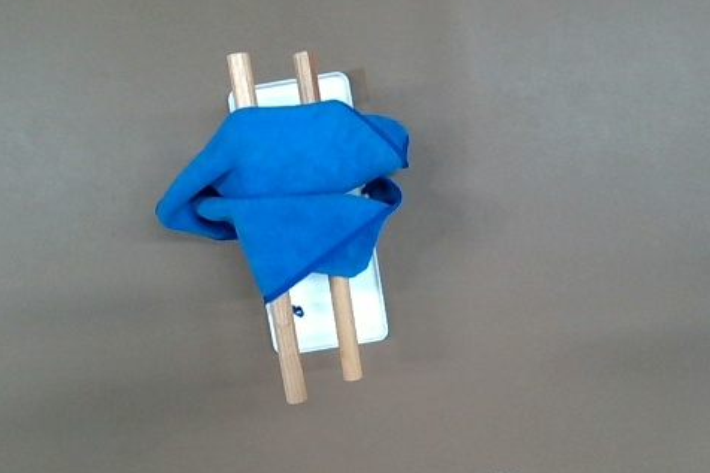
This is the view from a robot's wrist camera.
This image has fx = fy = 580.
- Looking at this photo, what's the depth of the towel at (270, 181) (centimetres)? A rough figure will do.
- 37 cm
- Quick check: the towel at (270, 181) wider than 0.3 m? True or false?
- false
